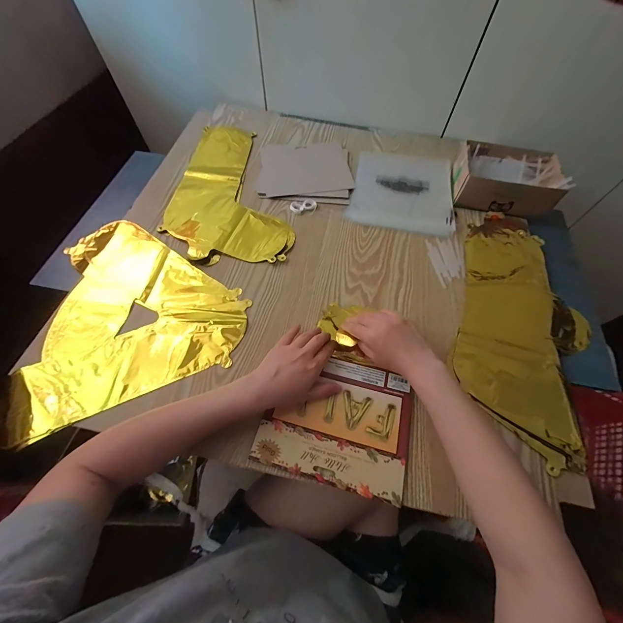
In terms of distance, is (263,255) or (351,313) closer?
(351,313)

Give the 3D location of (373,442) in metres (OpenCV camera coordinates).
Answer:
(0.081, 0.171, 0.369)

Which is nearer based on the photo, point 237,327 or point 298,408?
point 298,408

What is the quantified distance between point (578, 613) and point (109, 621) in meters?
0.33

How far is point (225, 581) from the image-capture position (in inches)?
9.95

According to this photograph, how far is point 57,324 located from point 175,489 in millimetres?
656

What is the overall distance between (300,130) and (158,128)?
627 mm

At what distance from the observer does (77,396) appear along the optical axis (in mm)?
396

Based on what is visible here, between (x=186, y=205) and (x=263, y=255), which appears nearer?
(x=263, y=255)

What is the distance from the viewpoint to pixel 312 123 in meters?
0.73

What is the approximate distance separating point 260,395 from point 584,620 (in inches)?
12.59

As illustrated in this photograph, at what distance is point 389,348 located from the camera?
366mm

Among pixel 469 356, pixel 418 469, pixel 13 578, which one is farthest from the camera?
pixel 469 356

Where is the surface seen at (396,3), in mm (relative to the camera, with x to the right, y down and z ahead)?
(170, -618, 566)

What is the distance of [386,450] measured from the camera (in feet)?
1.19

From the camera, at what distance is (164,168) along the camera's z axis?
622 mm

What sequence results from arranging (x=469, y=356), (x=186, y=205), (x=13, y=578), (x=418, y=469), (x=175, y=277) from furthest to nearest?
(x=186, y=205), (x=175, y=277), (x=469, y=356), (x=418, y=469), (x=13, y=578)

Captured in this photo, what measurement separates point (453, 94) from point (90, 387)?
924 millimetres

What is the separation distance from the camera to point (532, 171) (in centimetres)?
57.8

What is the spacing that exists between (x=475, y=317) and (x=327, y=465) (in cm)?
33.0

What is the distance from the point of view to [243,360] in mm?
427

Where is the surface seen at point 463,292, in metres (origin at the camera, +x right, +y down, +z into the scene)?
(0.265, -0.034, 0.493)

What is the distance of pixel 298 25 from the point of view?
0.61 m
